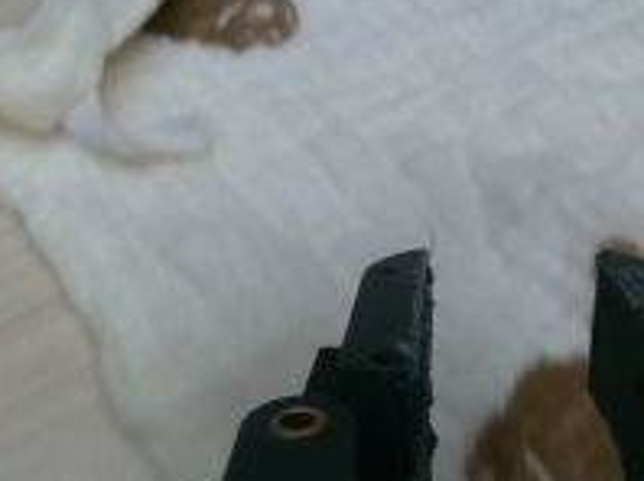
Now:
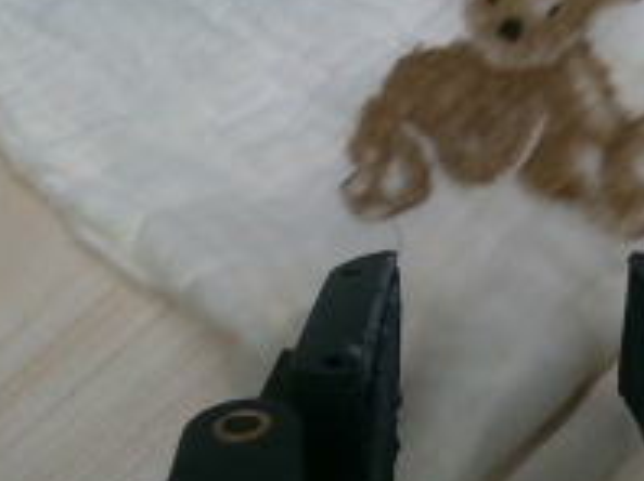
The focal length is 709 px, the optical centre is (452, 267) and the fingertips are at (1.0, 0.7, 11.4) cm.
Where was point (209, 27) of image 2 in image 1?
[333, 292]
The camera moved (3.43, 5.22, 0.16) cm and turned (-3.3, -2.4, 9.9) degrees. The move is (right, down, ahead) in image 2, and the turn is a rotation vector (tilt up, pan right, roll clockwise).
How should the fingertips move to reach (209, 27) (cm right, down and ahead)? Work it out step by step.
Match in image 1: (333, 292)
Lens distortion: small
With the camera's turn undone = (333, 292) rotated by (3.3, 2.4, -9.9) degrees = (366, 269)
Parallax in y = 269 - 27 = 242 px
Pixels from centre = 269 - 267 = 2 px
Depth = (focal length × move down - pixels from centre × move ahead) / parallax = (709 × 5.22 - 2 × 0.16) / 242 = (3700.98 - 0.32) / 242 = 3700.66 / 242 = 15.3 cm
Right of the camera = (x - centre x) × depth / focal length = (209 - 452) × 15.3 / 709 = -5.2 cm
Down from the camera = (y - centre y) × depth / focal length = (27 - 267) × 15.3 / 709 = -5.2 cm
Offset = (right, down, depth) - fingertips = (-5.2, -5.2, 15.3) - (1.0, 0.7, 11.4) = (-6.2, -5.9, 3.9) cm
Would closing now pinch that exact spot? no
